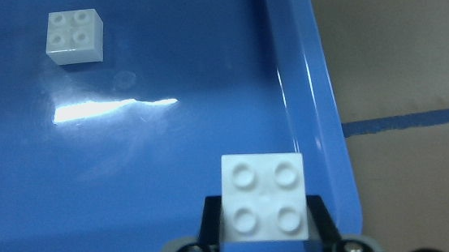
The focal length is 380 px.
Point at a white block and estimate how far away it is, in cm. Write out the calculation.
Position in the image: (264, 202)
Endpoints: (263, 154), (266, 240)
Apparent span = √((266 - 263)² + (240 - 154)²) = 86 px
Real span ≈ 3.1 cm
Depth = focal length × real span / apparent span = 380 × 3.1 / 86 = 13.7 cm
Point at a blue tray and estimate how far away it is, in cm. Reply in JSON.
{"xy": [97, 155], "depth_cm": 24.4}
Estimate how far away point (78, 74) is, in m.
0.265
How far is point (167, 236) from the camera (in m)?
0.227
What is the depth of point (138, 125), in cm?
25.2
